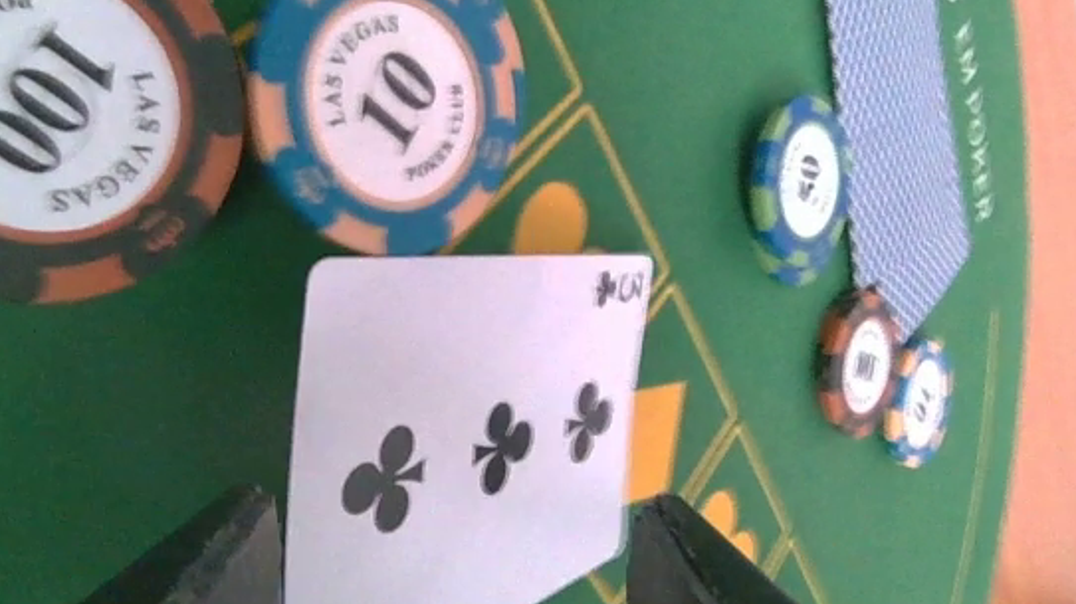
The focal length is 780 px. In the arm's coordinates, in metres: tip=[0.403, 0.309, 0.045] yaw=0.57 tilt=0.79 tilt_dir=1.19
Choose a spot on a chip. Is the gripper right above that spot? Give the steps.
Chip: pixel (30, 123)
Going straight down, the gripper lands at: (361, 487)
Gap right in the picture ≈ -0.045 m
Gap up in the picture ≈ 0.047 m
Picture right, in the arm's axes = (cos(yaw), sin(yaw)) = (cos(0.57), sin(0.57)) = (0.842, 0.540)
Picture up, in the arm's axes = (-sin(yaw), cos(yaw)) = (-0.540, 0.842)
Move = gap right × picture right + gap up × picture up = -0.045 × (0.842, 0.540) + 0.047 × (-0.540, 0.842) = (-0.063, 0.015) m
Goal = tip + move = (0.403, 0.309) + (-0.063, 0.015) = (0.340, 0.324) m
Distance to move = √((-0.063)² + 0.015²) = 0.065 m
Lined up (within 0.02 m)? 0.065 ≥ 0.02, so no
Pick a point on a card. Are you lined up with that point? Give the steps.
Card: pixel (458, 470)
Going straight down, the gripper lands at: (361, 487)
Gap right in the picture ≈ 0.019 m
Gap up in the picture ≈ -0.002 m
Picture right, in the arm's axes = (cos(yaw), sin(yaw)) = (cos(0.57), sin(0.57)) = (0.842, 0.540)
Picture up, in the arm's axes = (-sin(yaw), cos(yaw)) = (-0.540, 0.842)
Move = gap right × picture right + gap up × picture up = 0.019 × (0.842, 0.540) + (-0.002) × (-0.540, 0.842) = (0.017, 0.009) m
Goal = tip + move = (0.403, 0.309) + (0.017, 0.009) = (0.420, 0.318) m
Distance to move = √(0.017² + 0.009²) = 0.019 m
Lined up (within 0.02 m)? 0.019 < 0.02, so yes
